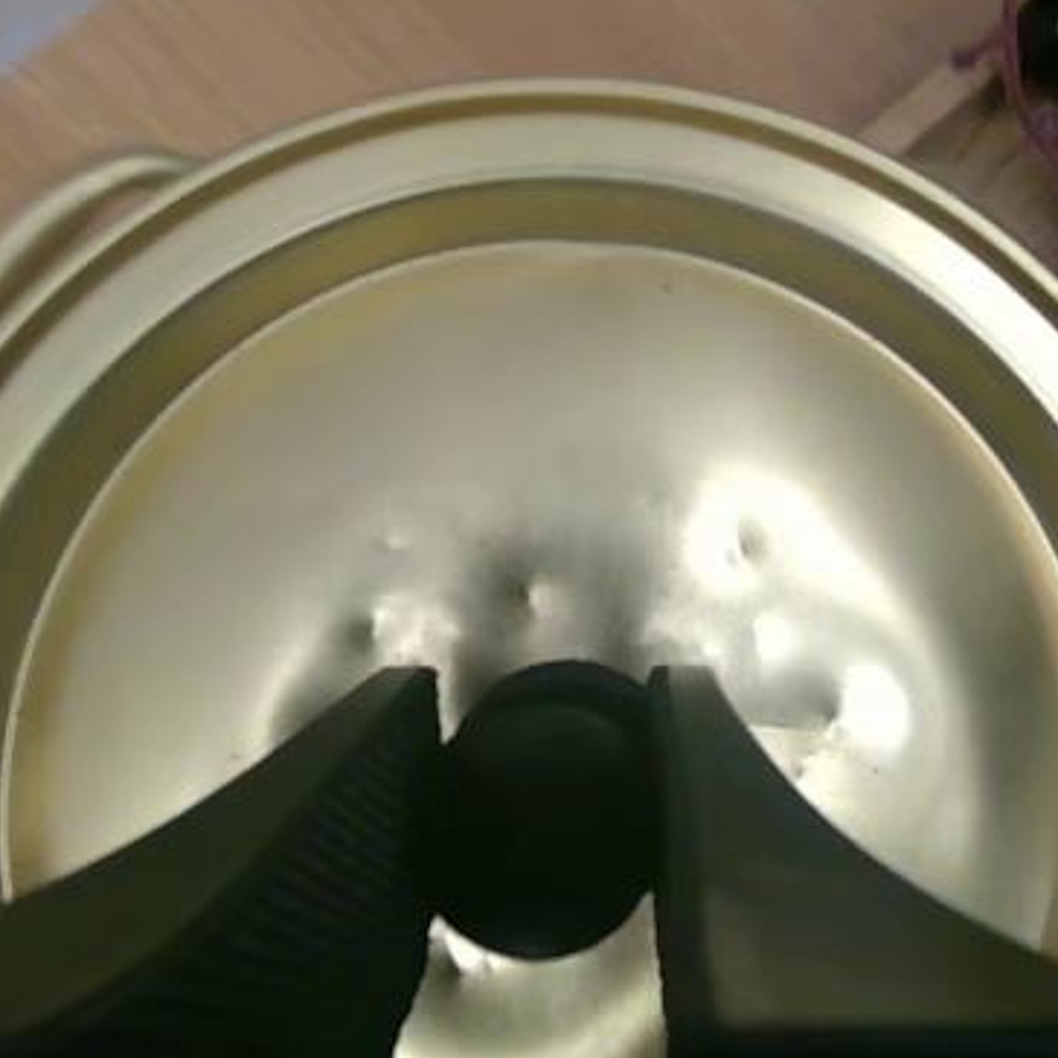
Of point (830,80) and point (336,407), point (830,80) is lower.
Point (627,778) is 0.111 m above the table.
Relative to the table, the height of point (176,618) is 0.087 m.
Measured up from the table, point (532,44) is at 0.000 m.
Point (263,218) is 0.101 m above the table.
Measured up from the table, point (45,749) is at 0.088 m.
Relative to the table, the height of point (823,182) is 0.099 m.
